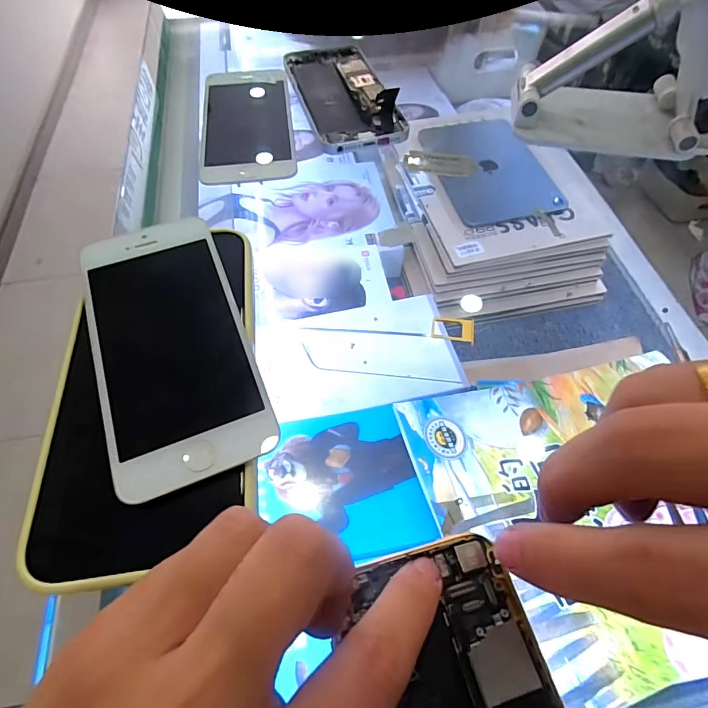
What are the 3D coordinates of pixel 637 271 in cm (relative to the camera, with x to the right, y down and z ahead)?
(38.3, -11.1, 57.2)

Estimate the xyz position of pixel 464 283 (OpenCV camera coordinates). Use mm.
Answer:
(127, -82, 488)

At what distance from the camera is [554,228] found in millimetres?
491

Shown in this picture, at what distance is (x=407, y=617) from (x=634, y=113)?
0.317 meters

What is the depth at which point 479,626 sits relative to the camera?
0.425 feet

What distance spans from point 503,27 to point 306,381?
0.737 metres

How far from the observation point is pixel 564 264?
51.0 centimetres

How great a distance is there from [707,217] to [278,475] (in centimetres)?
186.7

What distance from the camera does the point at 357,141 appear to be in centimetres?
26.3

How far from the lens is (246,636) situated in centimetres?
8.7

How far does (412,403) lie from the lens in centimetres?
29.9

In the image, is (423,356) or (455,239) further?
(455,239)

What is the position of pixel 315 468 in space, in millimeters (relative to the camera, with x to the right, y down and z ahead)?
(-26, 78, 288)

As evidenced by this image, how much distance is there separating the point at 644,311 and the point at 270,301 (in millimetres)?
466

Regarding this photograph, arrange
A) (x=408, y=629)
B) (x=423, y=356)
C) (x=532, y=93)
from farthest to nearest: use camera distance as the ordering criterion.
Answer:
1. (x=423, y=356)
2. (x=532, y=93)
3. (x=408, y=629)

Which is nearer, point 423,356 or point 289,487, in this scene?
point 289,487

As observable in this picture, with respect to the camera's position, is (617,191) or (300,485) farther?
(617,191)

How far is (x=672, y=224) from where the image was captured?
156.3 centimetres

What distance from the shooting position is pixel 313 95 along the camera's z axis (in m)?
0.289

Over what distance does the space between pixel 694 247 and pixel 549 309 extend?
56.22 inches

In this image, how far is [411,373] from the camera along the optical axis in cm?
35.8

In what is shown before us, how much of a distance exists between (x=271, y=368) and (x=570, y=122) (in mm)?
268

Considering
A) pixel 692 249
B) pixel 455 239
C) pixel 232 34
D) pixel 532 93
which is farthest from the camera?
pixel 692 249
